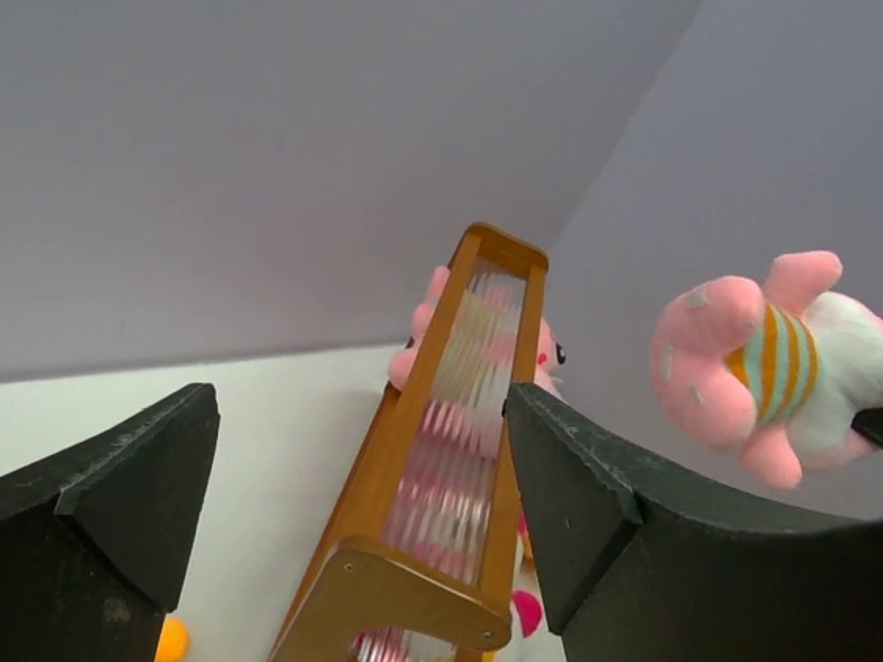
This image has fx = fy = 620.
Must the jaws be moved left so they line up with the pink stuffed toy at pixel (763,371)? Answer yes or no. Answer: No
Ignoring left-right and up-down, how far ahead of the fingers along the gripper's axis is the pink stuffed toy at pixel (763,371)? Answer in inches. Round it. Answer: Approximately 4in
